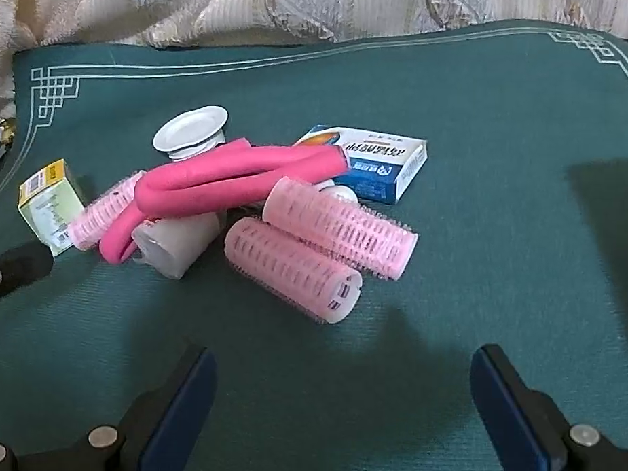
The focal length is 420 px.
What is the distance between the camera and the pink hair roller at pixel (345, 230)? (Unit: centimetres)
18.7 cm.
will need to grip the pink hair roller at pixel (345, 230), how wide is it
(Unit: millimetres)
25 mm.
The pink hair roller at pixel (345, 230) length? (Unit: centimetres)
7.2 cm.
